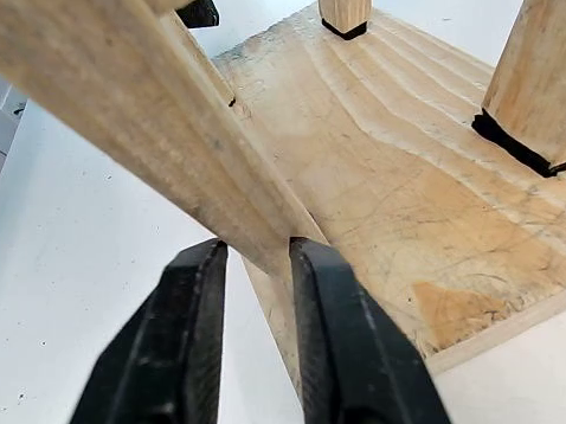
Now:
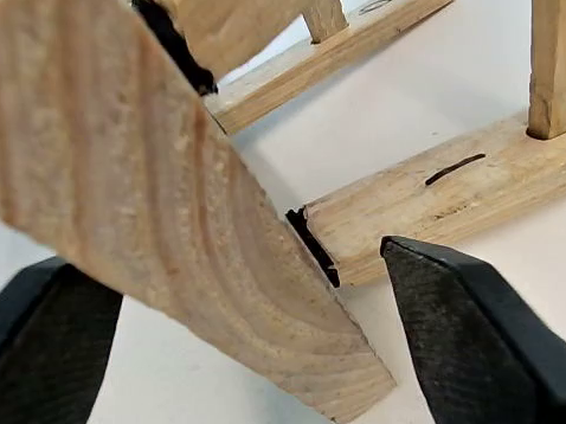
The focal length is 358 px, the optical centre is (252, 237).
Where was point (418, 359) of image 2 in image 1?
on the gripper
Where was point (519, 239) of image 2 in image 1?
out of view
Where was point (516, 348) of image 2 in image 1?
on the gripper
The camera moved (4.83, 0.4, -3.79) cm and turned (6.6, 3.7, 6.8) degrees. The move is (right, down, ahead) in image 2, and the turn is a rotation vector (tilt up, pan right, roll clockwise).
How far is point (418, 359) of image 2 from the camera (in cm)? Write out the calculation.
In image 1: it moves with the camera, so can't triangulate
Depth by eye ≈ 8.1 cm
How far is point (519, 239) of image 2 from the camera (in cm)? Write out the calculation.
In image 1: out of view, so can't triangulate
Depth by eye ≈ 13.0 cm
